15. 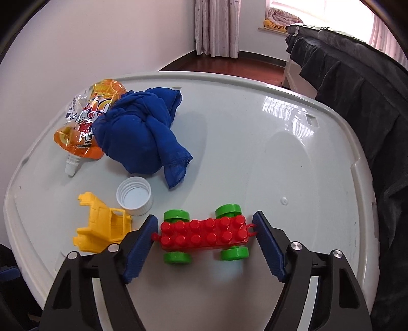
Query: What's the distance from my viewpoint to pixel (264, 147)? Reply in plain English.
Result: 6.3 inches.
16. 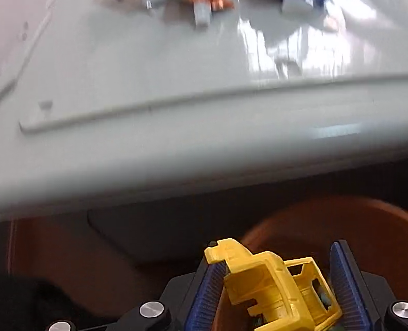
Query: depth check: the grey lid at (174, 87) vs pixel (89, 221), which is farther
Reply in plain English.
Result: Pixel (89, 221), by depth.
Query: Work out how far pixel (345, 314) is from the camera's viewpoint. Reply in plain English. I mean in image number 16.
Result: It's 3.2 inches away.
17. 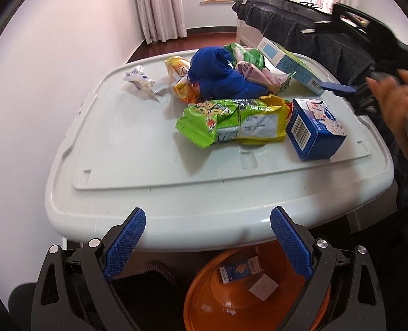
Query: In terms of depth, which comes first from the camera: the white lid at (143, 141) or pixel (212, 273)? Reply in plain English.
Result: The white lid at (143, 141), by the look of it.
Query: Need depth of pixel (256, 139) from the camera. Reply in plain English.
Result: Approximately 7.5 inches.
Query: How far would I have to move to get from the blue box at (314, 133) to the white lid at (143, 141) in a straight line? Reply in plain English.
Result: Around 8.5 inches.
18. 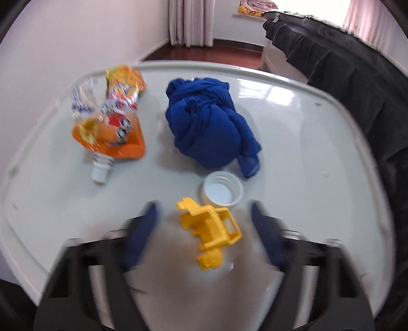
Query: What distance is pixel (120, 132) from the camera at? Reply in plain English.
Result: Its depth is about 5.5 inches.
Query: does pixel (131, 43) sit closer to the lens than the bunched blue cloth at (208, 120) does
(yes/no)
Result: No
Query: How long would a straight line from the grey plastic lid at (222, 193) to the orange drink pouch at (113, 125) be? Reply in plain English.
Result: Best guess: 4.7 inches.
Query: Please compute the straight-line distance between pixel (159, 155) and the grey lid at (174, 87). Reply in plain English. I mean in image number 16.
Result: Just about 2.8 inches.
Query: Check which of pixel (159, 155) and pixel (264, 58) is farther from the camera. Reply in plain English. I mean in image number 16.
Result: It's pixel (264, 58).
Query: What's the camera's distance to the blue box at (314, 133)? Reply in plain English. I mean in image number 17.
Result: Depth: 5.8 inches.
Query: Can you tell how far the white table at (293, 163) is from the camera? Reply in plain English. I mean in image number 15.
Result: I'd say 5.8 inches.
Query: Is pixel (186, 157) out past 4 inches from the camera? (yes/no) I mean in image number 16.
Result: Yes
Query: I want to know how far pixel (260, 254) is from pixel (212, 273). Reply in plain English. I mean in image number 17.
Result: Best guess: 5.8 inches.
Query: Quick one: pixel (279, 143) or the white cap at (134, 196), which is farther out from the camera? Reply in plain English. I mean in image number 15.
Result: Pixel (279, 143) lies farther out.
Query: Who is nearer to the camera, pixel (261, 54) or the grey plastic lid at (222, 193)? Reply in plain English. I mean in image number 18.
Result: Pretty sure it's the grey plastic lid at (222, 193).
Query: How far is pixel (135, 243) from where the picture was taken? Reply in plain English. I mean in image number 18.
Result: 2.9 inches, roughly.
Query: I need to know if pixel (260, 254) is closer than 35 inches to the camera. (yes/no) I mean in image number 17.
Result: Yes
